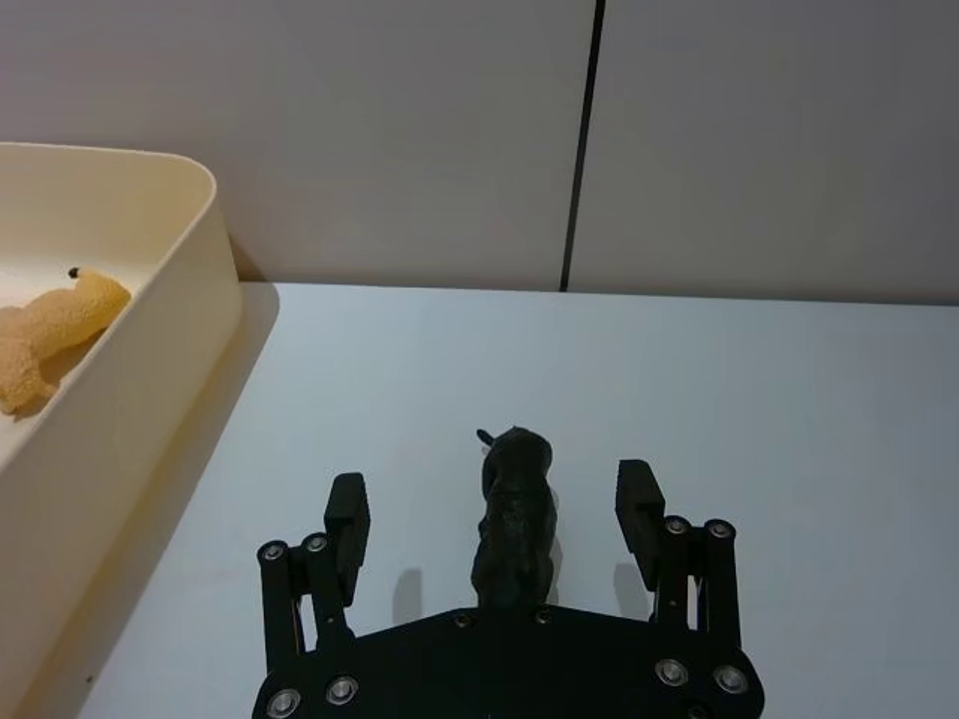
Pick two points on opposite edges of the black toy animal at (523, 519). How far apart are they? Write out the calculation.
Physical size: about 2.4 cm
Endpoints: (483, 517), (556, 521)
Size in pixels = sqrt((556 - 483)^2 + (521 - 517)^2) = 73 px
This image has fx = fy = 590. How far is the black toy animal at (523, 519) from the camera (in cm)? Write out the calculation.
Distance = focal length * physical size / size in pixels = 590 * 2.4 / 73 = 19.4 cm
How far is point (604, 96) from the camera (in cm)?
28.6
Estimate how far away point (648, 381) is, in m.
0.302
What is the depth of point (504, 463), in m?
0.202
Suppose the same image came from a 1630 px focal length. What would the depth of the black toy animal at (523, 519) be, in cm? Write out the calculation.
Distance = focal length * physical size / size in pixels = 1630 * 2.4 / 73 = 53.6 cm
